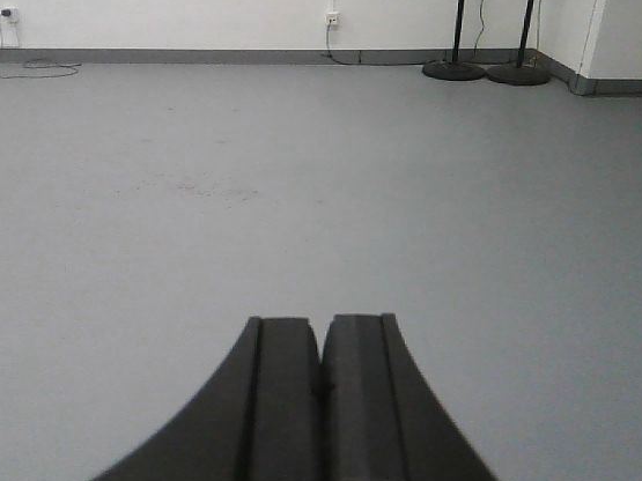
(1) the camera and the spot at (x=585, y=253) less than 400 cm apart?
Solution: Yes
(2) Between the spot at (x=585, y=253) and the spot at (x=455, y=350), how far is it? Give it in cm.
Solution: 66.2 cm
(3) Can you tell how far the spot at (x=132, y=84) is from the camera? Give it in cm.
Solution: 332.8 cm
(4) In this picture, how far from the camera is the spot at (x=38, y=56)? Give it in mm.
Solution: 3764 mm
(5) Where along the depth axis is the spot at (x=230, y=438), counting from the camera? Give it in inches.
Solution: 4.0 in
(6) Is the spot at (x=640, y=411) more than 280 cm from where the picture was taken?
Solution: No
